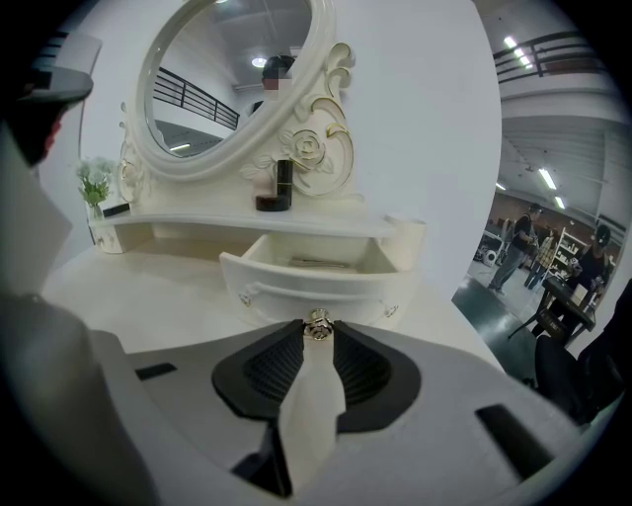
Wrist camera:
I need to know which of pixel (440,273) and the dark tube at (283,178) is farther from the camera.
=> Of pixel (440,273) and the dark tube at (283,178), the more remote from the camera is pixel (440,273).
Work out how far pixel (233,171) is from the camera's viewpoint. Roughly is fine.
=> The distance between the lens and pixel (233,171) is 25 centimetres.
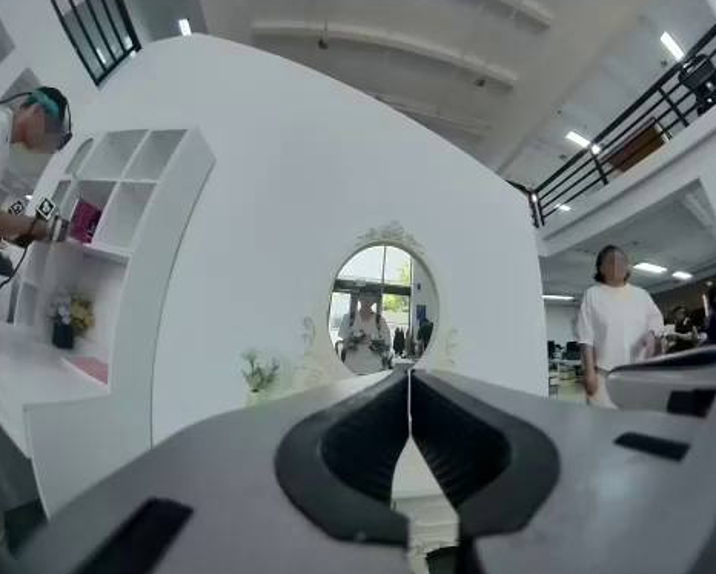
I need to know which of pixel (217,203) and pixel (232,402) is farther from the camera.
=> Of pixel (217,203) and pixel (232,402), the more remote from the camera is pixel (217,203).
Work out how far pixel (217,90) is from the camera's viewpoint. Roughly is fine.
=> The distance between the lens and pixel (217,90) is 119 centimetres.
